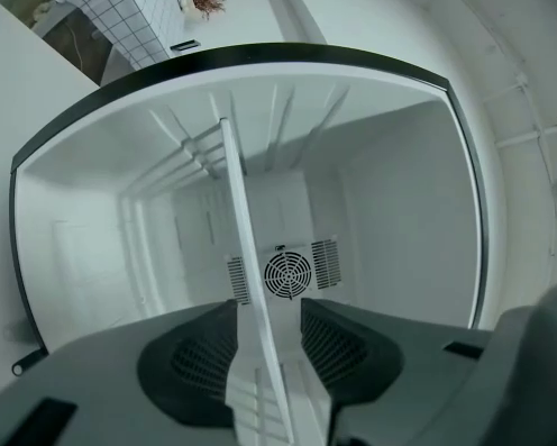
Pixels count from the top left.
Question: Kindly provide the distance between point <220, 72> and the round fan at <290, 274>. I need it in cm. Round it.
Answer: Best guess: 28 cm.

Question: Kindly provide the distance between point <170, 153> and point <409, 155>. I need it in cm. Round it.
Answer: Best guess: 25 cm.

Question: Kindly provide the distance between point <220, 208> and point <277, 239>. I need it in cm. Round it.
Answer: Best guess: 11 cm.

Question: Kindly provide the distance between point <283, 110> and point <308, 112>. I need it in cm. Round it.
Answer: Best guess: 2 cm.

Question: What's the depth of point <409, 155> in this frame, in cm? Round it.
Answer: Point <409, 155> sits about 15 cm away.

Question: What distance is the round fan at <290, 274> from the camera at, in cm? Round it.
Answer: Roughly 29 cm from the viewpoint.

